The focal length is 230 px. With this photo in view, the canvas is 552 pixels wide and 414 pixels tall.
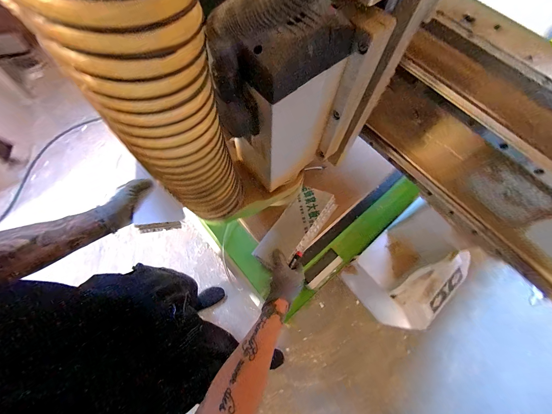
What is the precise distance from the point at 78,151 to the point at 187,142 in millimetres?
2035

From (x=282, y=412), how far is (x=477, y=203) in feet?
4.777

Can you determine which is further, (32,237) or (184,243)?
(184,243)

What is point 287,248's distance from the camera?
622mm

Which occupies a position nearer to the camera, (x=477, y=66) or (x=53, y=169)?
(x=477, y=66)

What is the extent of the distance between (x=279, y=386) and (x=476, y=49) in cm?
163.5

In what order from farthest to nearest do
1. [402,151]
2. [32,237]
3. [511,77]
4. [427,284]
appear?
[427,284] → [402,151] → [32,237] → [511,77]

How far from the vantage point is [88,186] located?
187.2 centimetres

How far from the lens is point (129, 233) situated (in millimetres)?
1576

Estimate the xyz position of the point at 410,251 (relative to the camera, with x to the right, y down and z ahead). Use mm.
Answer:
(466, 153, 814)

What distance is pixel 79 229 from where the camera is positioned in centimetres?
46.7

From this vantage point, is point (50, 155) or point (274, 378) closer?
point (274, 378)

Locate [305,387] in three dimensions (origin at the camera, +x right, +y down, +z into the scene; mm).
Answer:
(164, 1011, 1315)

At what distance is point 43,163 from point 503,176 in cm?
251.9

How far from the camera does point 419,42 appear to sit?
1.311 ft

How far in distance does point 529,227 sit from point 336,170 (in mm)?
483

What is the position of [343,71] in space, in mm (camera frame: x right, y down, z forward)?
(86, -172, 296)

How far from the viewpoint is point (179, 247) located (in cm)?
159.2

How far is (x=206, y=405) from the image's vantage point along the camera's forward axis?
1.192ft

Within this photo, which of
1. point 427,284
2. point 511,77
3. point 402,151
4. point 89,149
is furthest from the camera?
point 89,149

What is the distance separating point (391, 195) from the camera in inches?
36.46

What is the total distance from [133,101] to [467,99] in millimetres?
529

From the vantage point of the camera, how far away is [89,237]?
1.581 feet
